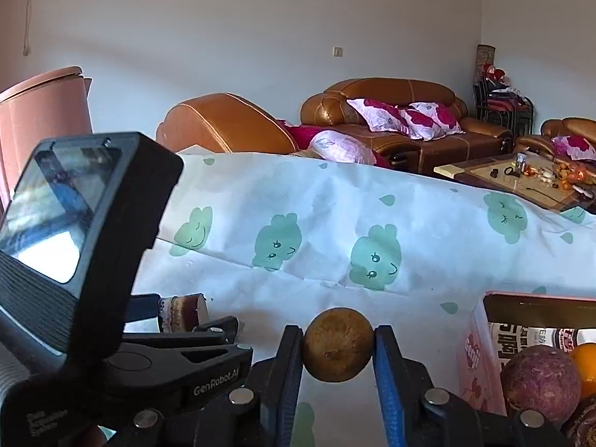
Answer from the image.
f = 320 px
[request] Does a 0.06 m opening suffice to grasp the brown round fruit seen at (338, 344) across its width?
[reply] yes
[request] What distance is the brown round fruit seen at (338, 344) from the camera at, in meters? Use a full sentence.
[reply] Seen from the camera, the brown round fruit seen at (338, 344) lies at a depth of 0.107 m.
